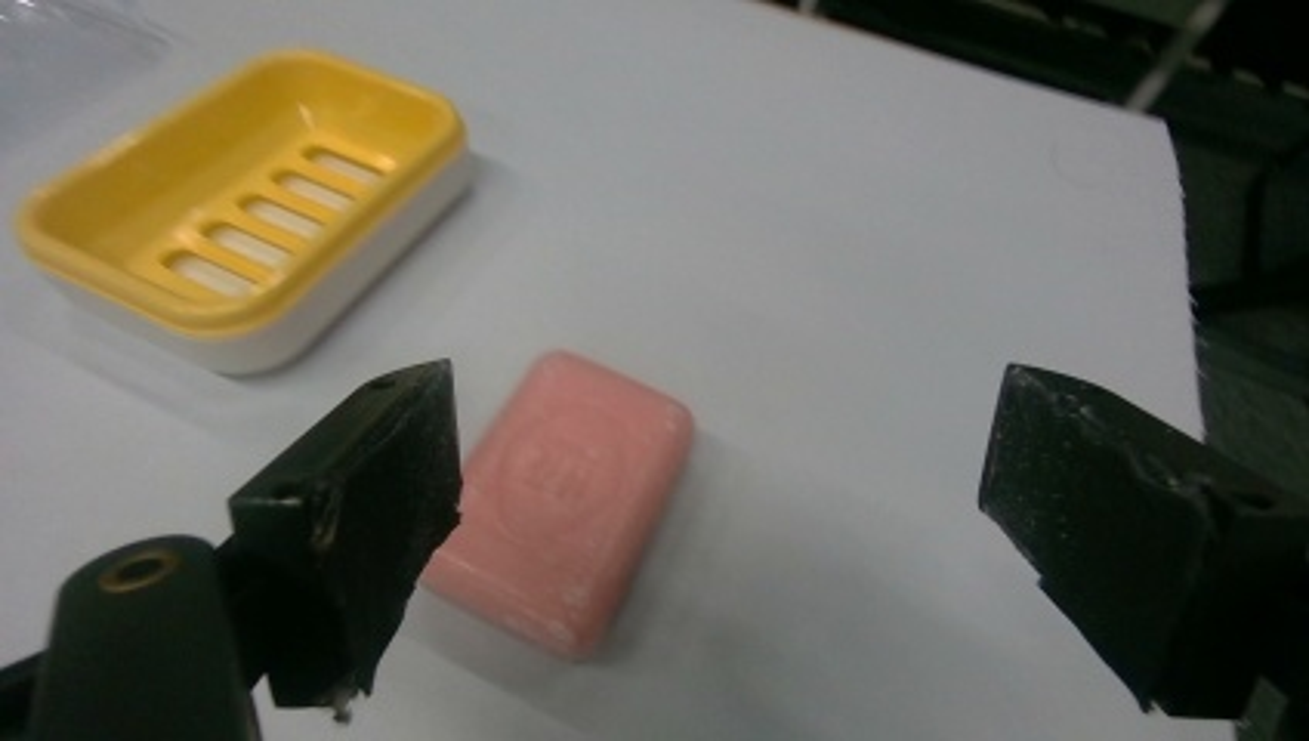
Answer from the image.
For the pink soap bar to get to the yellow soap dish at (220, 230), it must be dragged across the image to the left.
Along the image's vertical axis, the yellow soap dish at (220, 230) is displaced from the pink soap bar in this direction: up.
